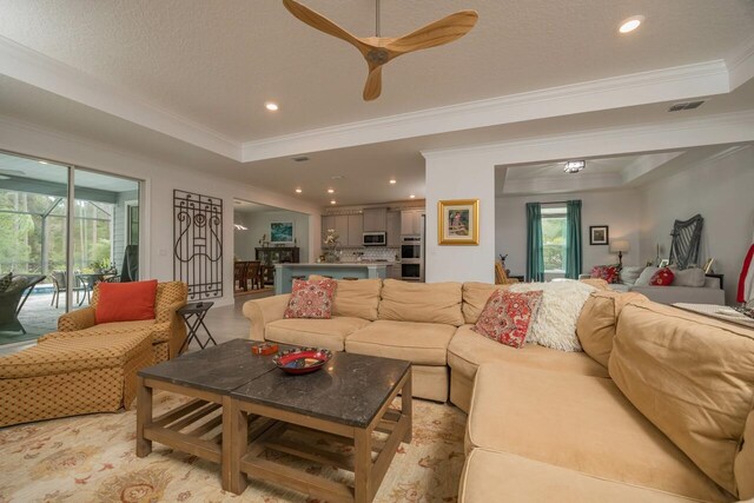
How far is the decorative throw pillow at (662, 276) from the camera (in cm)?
425.4
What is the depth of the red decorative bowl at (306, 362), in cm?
162.2
